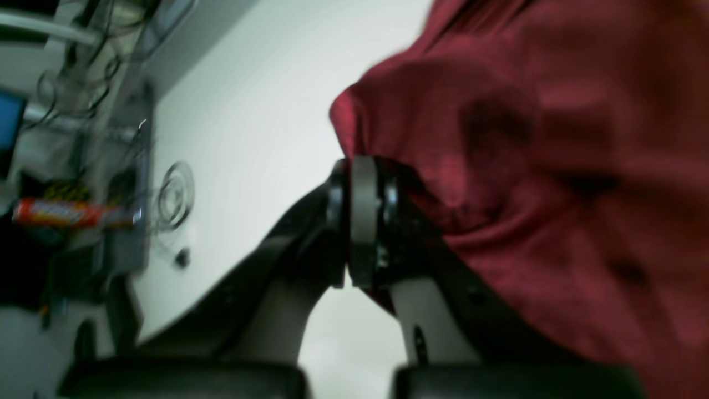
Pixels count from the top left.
(1) What distance is pixel (62, 196) from the camera at?
Solution: 77 centimeters
(2) hey which is further back, pixel (157, 282) or pixel (377, 347)
Solution: pixel (157, 282)
(3) Pixel (141, 109) is how far from the camera?
Solution: 59 centimeters
(4) Depth reading at pixel (110, 122)?
Solution: 74 centimeters
